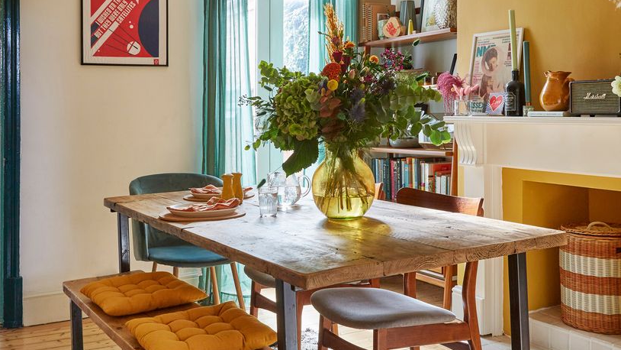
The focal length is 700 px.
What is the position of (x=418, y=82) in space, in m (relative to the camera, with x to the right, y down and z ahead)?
(0.36, -0.31, 2.34)

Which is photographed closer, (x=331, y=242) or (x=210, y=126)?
(x=331, y=242)

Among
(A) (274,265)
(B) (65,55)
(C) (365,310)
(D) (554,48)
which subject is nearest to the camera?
(A) (274,265)

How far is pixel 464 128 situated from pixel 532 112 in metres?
0.51

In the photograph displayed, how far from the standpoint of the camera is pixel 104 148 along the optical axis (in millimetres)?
4314

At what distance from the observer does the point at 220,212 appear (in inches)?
101

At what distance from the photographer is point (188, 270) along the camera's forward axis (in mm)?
4661

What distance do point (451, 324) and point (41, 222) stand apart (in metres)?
2.71

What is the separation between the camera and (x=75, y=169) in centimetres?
424

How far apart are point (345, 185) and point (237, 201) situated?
53cm

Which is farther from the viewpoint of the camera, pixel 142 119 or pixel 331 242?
pixel 142 119

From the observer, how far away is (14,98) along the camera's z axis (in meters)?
3.98

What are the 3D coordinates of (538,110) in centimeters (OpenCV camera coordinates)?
(116, -33, 355)

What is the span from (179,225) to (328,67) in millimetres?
742

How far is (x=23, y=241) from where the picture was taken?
161 inches

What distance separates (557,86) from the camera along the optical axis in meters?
3.23

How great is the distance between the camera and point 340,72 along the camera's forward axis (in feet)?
7.54

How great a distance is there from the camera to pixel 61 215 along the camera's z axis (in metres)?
4.21

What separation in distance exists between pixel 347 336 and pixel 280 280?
82.3 inches

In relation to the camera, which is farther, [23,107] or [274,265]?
[23,107]

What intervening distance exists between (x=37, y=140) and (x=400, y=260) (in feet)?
9.70

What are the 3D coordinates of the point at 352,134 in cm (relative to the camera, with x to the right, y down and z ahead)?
(14, -14, 235)

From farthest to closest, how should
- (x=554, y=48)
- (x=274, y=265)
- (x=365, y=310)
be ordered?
(x=554, y=48) → (x=365, y=310) → (x=274, y=265)
